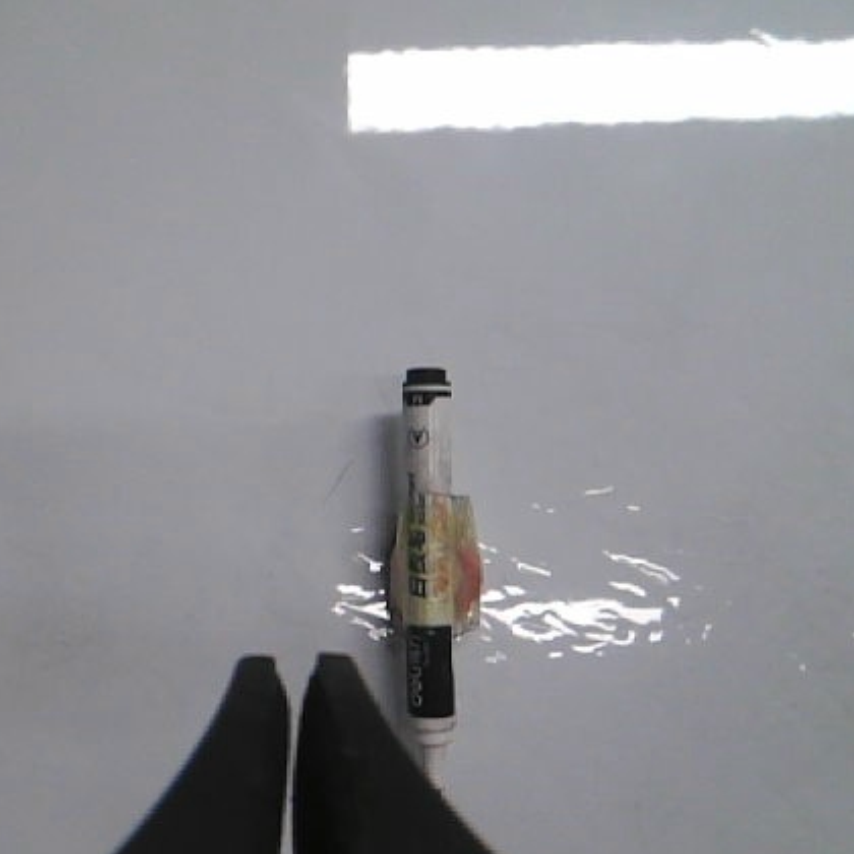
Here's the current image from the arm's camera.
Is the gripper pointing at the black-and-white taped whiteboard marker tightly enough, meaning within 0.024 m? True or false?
False.
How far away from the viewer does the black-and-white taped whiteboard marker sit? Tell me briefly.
It's roughly 0.296 m from the lens.
